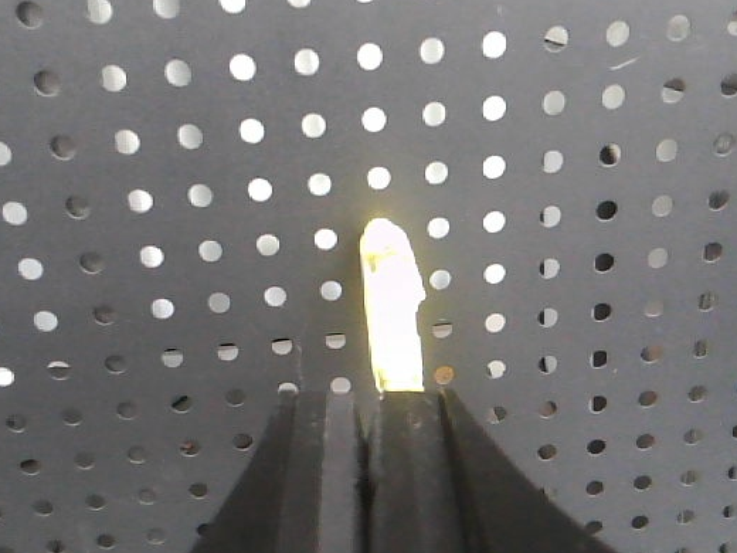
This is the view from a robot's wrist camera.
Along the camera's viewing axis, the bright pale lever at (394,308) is 16 cm out.
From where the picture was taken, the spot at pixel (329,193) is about 19 cm away.
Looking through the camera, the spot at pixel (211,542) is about 8 cm away.
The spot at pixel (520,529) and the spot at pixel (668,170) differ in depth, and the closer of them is the spot at pixel (520,529).
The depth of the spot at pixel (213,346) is 20 cm.
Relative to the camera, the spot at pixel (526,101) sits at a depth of 18 cm.
